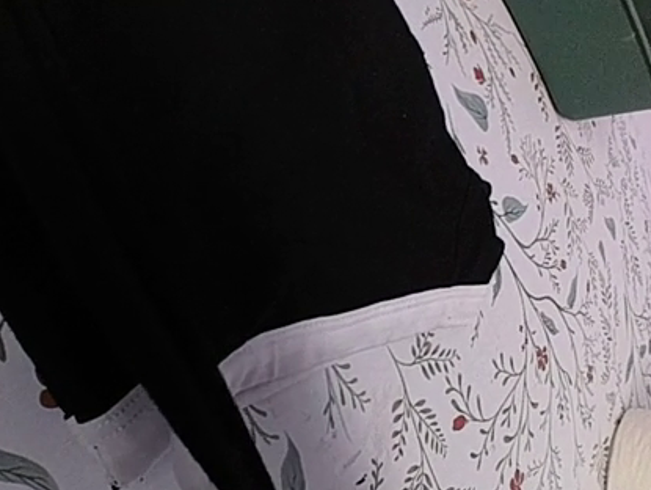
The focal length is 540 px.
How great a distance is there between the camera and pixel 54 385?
0.387ft

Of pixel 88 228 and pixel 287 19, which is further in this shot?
pixel 287 19

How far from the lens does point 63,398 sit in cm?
11.9

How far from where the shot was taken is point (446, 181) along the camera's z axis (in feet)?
0.748

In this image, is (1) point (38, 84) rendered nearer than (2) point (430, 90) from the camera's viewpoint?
Yes

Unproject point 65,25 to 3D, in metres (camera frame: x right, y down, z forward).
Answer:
(-0.069, -0.060, 0.123)

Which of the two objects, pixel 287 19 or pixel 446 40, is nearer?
pixel 287 19

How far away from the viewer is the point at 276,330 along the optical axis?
6.49 inches

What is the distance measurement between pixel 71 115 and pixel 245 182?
5.6cm

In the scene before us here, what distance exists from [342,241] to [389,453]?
87 millimetres

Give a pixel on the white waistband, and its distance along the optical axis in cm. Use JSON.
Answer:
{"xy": [363, 336], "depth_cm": 19.1}

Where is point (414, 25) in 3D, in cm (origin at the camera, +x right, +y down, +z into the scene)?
(4.6, -10.7, 24.6)

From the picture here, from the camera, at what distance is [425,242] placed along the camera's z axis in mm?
213

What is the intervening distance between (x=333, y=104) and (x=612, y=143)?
38.1 cm

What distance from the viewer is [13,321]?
0.113 m

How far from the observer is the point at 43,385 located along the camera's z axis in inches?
4.66

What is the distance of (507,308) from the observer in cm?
27.1

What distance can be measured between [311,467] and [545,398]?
0.186 metres
